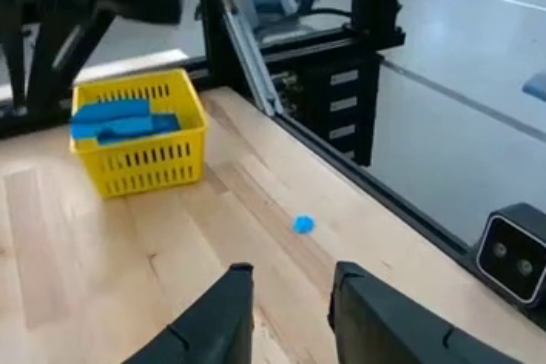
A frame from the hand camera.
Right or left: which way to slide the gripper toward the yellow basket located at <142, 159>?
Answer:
left
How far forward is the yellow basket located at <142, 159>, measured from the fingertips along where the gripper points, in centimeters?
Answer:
approx. 30.2 centimetres
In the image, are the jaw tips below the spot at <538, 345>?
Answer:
no
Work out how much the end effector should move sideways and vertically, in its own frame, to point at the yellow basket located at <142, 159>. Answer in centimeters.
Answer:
left by 10.0 centimetres; down by 5.7 centimetres
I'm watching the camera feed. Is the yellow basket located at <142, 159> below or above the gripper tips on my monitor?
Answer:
above
